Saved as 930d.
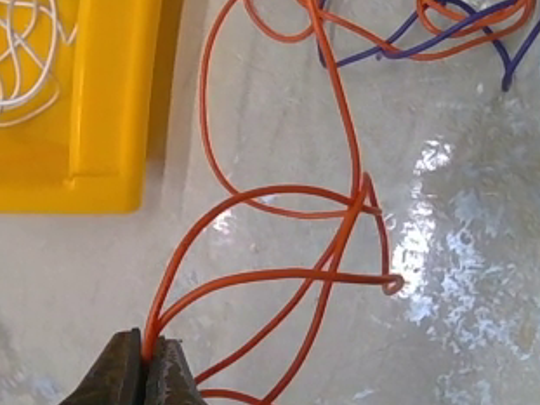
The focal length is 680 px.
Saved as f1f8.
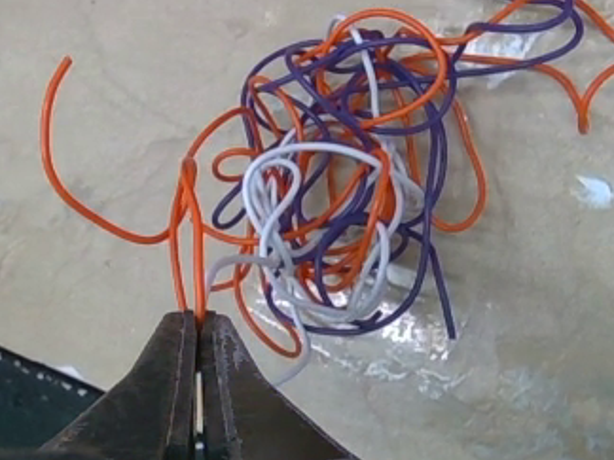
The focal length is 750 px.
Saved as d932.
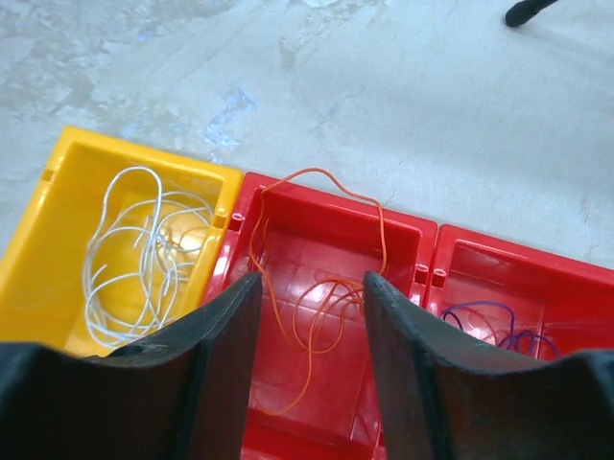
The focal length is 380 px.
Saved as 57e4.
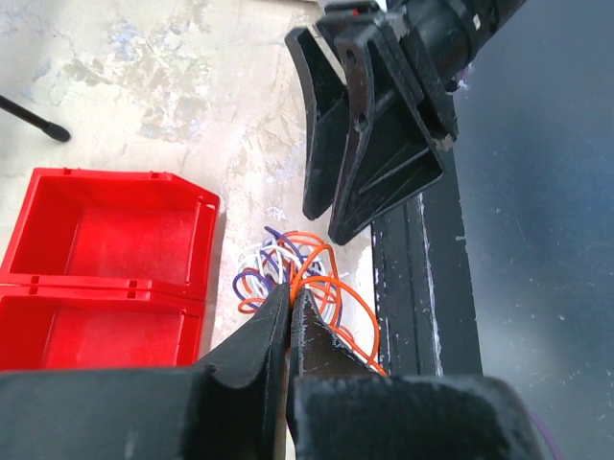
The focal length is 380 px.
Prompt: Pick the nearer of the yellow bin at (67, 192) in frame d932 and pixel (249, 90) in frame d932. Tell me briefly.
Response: Looks like the yellow bin at (67, 192) in frame d932.

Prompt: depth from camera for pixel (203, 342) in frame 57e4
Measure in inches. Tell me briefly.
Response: Somewhere near 3.5 inches.

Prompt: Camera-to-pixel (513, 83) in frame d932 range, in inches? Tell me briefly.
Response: Roughly 13.1 inches.

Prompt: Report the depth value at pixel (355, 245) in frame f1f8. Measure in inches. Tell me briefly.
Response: 8.0 inches, roughly.

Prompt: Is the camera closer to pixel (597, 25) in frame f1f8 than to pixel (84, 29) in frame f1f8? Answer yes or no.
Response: Yes.

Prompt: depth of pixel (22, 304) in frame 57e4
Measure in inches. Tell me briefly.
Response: Somewhere near 13.9 inches.

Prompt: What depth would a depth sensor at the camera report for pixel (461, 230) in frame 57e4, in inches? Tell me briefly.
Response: Approximately 17.7 inches.

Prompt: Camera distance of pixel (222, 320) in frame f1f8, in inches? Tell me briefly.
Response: Around 5.4 inches.

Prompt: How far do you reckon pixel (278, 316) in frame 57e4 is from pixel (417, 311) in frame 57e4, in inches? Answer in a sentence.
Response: It's about 13.4 inches.

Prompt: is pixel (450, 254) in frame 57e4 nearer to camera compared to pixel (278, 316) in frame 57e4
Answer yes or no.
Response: No.

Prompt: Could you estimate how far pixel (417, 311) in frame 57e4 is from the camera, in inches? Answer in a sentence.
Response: Pixel (417, 311) in frame 57e4 sits about 16.4 inches away.

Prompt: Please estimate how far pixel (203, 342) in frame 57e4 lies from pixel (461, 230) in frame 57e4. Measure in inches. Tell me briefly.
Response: About 16.4 inches apart.

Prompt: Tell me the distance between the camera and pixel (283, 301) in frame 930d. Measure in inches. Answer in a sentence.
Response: I'd estimate 10.6 inches.

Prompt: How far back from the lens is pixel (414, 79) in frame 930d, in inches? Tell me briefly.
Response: Around 9.1 inches.

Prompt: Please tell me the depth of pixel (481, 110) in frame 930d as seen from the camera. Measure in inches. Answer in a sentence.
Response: It's 8.8 inches away.

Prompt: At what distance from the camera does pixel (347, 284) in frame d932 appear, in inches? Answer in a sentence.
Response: I'd say 11.4 inches.

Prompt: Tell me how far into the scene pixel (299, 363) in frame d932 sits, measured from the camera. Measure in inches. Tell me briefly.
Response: Approximately 10.9 inches.

